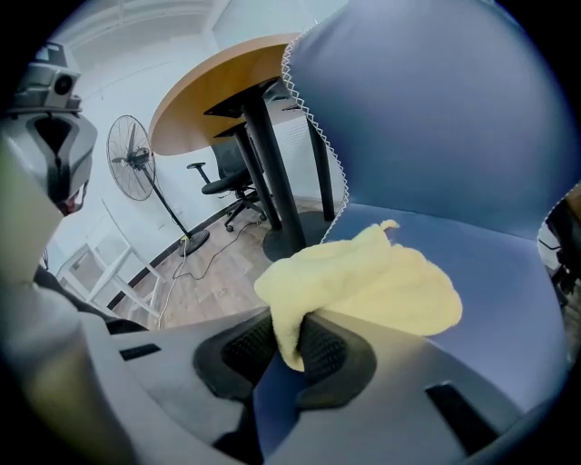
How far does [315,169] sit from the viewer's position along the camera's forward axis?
117.3cm

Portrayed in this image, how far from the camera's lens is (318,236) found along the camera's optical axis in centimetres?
84.0

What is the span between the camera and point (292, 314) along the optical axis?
9.4 cm

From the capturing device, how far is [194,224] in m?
1.385

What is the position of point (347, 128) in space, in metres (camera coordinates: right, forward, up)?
(0.072, 0.140, 0.138)

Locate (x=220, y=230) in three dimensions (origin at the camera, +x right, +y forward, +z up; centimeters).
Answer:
(-71.4, 131.0, 7.3)

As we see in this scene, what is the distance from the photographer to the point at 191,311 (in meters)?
0.627

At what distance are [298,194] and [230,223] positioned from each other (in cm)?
80.1

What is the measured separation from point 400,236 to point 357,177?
0.103 m

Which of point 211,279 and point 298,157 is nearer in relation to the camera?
point 211,279

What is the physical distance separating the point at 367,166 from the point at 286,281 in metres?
0.180

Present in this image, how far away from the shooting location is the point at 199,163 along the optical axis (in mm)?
1018

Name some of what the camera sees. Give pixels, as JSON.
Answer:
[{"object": "yellow cloth", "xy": [363, 286]}]

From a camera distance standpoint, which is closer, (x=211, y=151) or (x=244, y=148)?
(x=244, y=148)

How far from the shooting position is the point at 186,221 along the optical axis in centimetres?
131.6

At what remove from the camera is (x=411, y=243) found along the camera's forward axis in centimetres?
13.0

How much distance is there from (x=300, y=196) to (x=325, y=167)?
2.582 feet

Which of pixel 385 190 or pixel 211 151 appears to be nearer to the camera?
pixel 385 190
